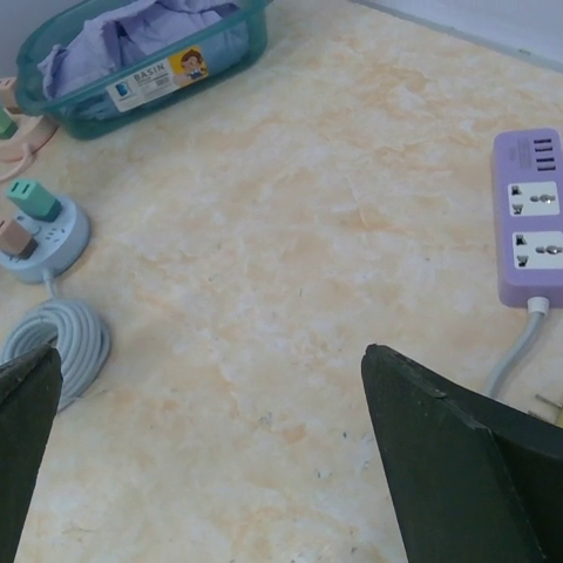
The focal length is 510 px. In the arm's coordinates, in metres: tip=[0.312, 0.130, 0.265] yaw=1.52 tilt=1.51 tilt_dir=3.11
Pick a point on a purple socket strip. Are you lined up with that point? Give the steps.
Purple socket strip: at (534, 210)
Where the gripper would land, going straight down: (330, 527)
Error right in the image ≈ 0.187 m
Error up in the image ≈ 0.205 m
Image right, in the arm's axes = (cos(yaw), sin(yaw)) = (cos(1.52), sin(1.52)) = (0.051, 0.999)
Image up, in the arm's axes = (-sin(yaw), cos(yaw)) = (-0.999, 0.051)
Move = error right × image right + error up × image up = 0.187 × (0.051, 0.999) + 0.205 × (-0.999, 0.051) = (-0.195, 0.197) m
Target = tip + move = (0.312, 0.130) + (-0.195, 0.197) = (0.117, 0.327) m
Length of the move = √((-0.195)² + 0.197²) = 0.277 m
Lined up (within 0.02 m)? 0.277 ≥ 0.02, so no
